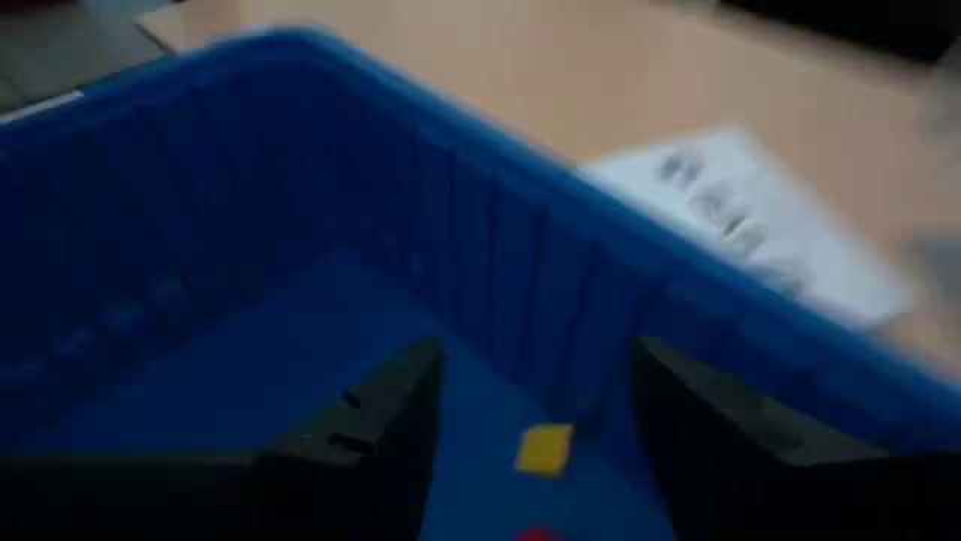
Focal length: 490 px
the blue bin located at (272, 218) distance from fingertips:
0.35 m
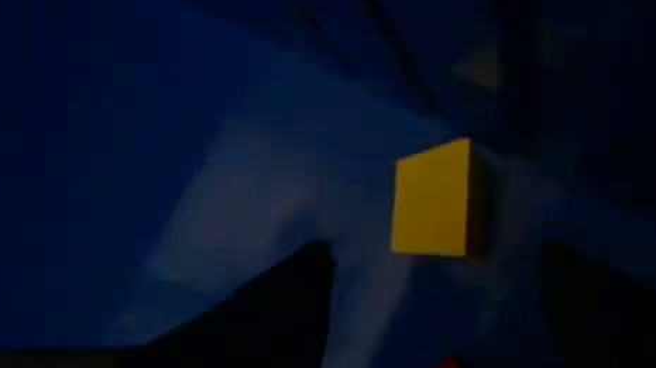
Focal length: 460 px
the yellow block located at (435, 200) distance from fingertips:
0.02 m
